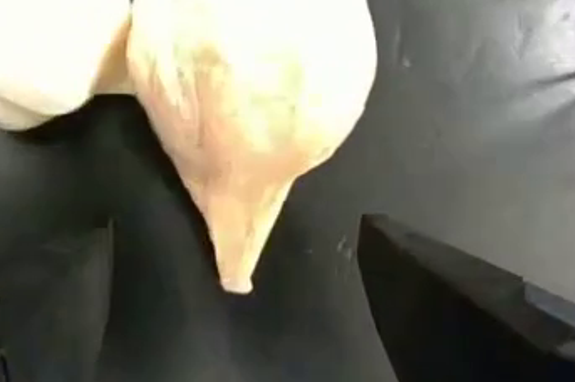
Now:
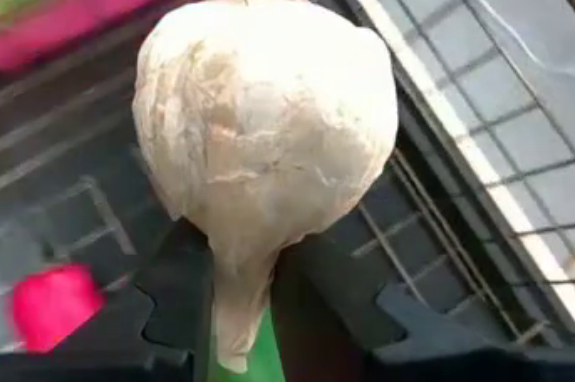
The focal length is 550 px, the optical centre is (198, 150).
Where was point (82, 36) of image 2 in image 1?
out of view
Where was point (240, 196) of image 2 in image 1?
moved
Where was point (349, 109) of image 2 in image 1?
moved
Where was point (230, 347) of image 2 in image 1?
moved
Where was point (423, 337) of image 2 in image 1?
on the gripper
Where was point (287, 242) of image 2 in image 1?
on the gripper
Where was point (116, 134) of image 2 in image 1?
out of view
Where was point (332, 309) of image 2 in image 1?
on the gripper
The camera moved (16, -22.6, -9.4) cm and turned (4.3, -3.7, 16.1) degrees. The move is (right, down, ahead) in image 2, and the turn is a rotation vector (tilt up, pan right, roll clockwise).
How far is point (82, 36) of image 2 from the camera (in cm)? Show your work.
Match in image 1: out of view, so can't triangulate
Estimated depth ~ 28.7 cm
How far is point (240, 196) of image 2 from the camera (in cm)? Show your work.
Match in image 1: it moved, so can't triangulate
Estimated depth ~ 7.9 cm
